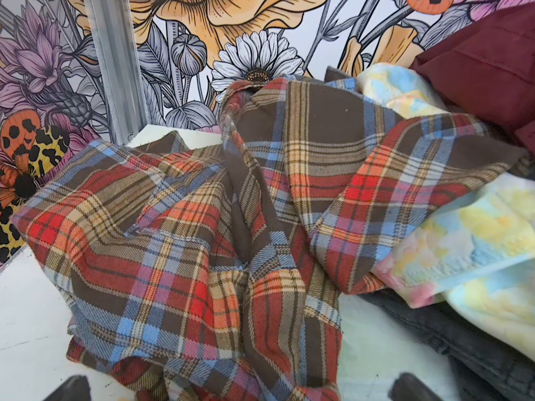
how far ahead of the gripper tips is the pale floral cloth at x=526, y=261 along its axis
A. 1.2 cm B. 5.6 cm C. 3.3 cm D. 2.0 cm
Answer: B. 5.6 cm
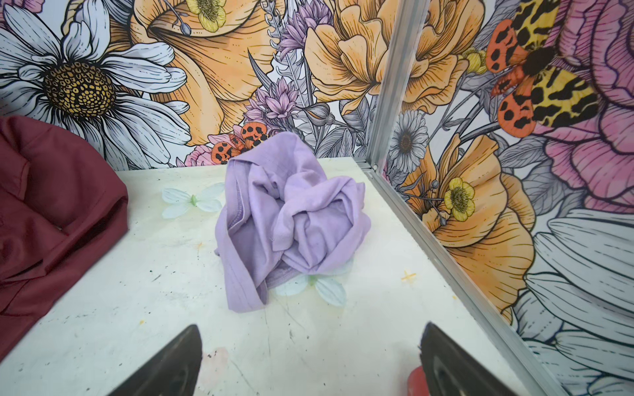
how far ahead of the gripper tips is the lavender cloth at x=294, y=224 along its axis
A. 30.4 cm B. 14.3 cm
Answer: B. 14.3 cm
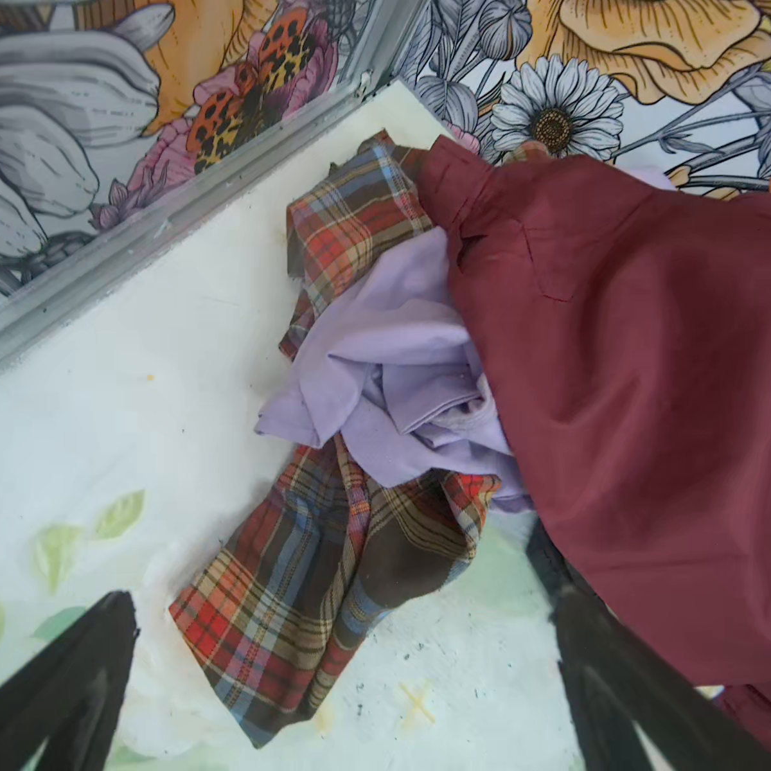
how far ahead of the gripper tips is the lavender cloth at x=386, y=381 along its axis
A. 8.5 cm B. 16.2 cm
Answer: B. 16.2 cm
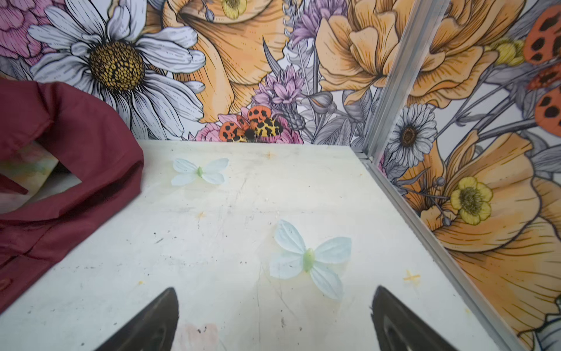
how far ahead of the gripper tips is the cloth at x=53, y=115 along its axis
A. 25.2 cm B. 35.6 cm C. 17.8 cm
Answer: A. 25.2 cm
